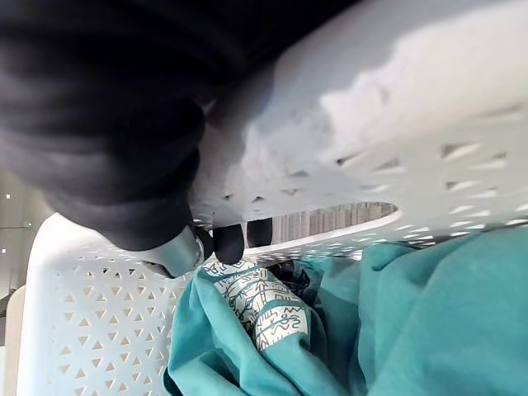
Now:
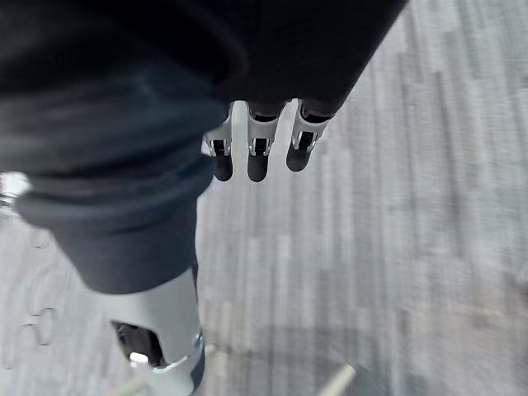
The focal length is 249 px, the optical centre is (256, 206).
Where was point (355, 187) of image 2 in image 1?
out of view
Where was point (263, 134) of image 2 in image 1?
moved
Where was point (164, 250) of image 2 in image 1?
on the gripper
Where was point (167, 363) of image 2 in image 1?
moved
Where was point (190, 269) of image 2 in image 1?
on the gripper
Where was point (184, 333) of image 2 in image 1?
on the gripper
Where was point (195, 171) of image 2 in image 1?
on the gripper
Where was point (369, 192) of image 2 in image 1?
out of view
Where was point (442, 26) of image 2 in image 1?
out of view
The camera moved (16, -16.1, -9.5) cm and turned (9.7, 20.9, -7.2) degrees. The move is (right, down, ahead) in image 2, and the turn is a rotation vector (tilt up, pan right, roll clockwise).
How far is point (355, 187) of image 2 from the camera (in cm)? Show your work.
Same point in image 1: out of view, so can't triangulate
Depth ≈ 61.4 cm
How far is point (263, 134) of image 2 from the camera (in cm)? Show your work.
Same point in image 1: it moved, so can't triangulate
Depth ≈ 13.9 cm
